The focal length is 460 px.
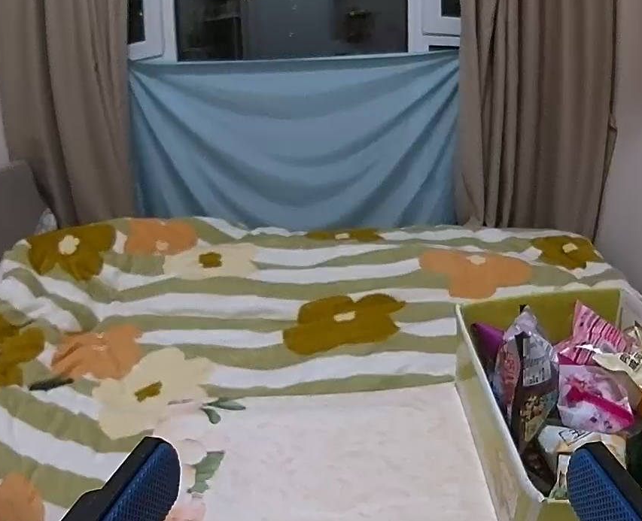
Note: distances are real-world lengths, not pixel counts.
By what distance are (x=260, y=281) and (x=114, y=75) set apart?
37.06 inches

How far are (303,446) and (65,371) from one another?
2.402ft

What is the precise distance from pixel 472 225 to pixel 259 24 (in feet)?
3.59

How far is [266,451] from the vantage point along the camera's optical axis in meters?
0.51

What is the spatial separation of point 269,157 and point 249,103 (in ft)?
0.73

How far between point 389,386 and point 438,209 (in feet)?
3.53

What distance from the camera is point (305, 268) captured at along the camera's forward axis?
1272 millimetres

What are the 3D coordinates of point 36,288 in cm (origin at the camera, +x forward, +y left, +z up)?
(110.6, 79.0, -5.3)

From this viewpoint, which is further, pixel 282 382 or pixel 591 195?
pixel 591 195

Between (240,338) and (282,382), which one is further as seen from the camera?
(240,338)

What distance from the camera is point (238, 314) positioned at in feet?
3.65

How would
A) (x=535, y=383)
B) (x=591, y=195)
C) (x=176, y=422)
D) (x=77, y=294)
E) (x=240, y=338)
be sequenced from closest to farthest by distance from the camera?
(x=535, y=383) → (x=176, y=422) → (x=240, y=338) → (x=77, y=294) → (x=591, y=195)

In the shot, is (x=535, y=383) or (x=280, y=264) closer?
(x=535, y=383)

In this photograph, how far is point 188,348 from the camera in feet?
3.33

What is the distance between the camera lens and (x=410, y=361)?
90.6 centimetres

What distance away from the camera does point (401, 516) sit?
413 millimetres

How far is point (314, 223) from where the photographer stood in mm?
1821

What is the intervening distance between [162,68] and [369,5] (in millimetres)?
786

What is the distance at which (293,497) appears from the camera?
44.7cm

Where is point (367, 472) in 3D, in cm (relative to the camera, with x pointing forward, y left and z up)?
(47.1, -4.8, -23.3)

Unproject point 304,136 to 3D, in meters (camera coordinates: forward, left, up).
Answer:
(1.688, 0.067, 0.463)

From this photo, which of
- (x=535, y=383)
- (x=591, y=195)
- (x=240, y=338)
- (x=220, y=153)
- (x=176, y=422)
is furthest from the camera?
(x=220, y=153)

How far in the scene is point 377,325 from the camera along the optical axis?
102.1 cm
